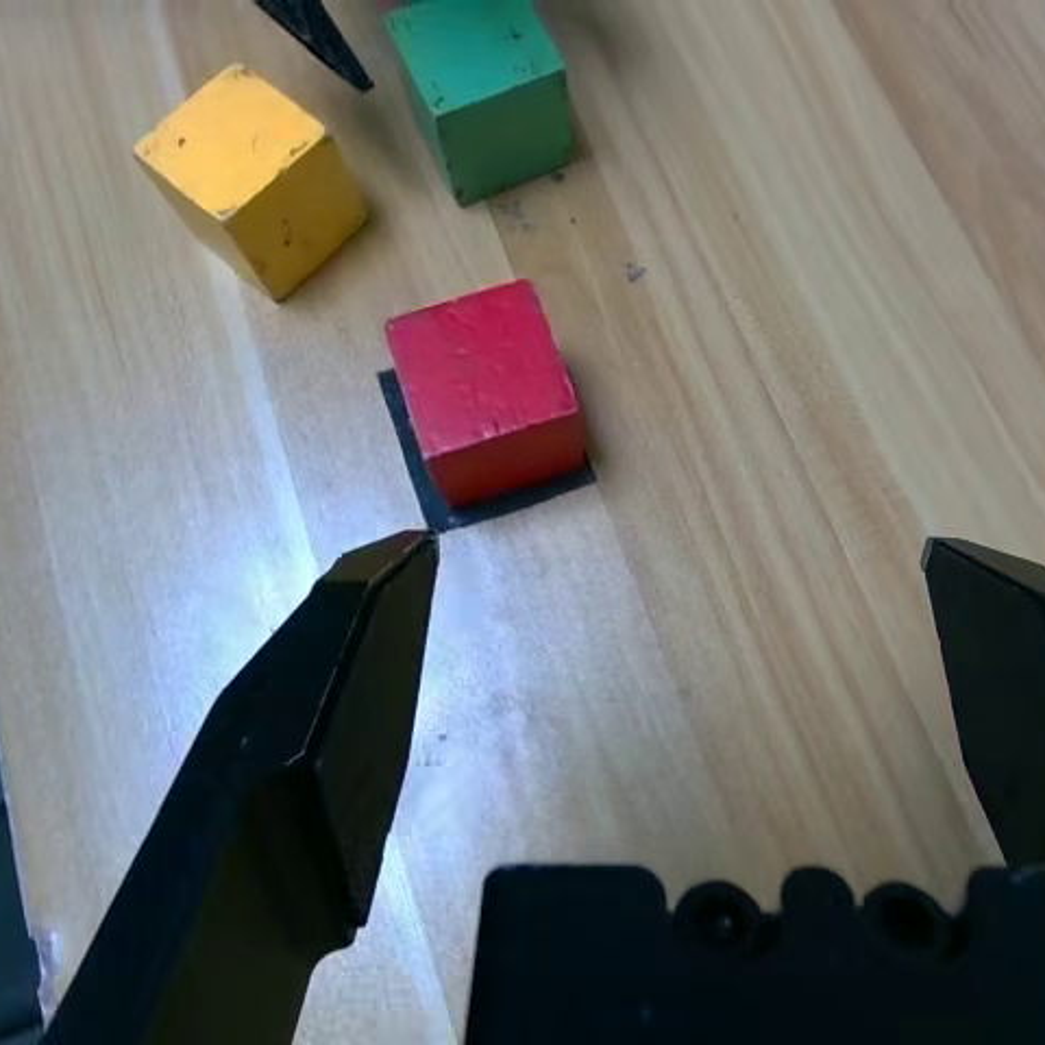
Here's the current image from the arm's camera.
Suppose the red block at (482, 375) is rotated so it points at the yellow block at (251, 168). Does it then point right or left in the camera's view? left
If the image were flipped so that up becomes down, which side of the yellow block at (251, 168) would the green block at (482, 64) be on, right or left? right
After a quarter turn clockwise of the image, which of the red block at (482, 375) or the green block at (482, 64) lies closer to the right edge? the green block
